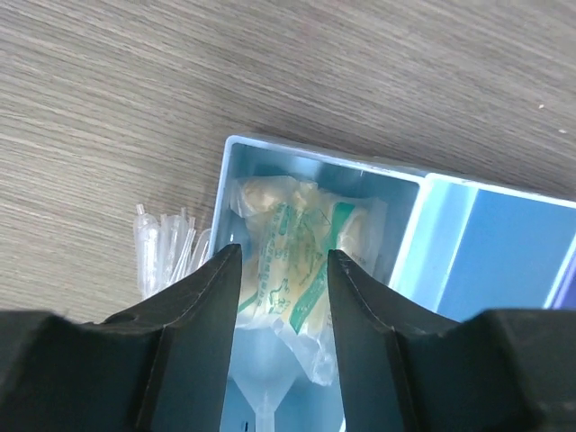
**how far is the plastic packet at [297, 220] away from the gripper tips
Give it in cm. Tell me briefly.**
roughly 2.6 cm

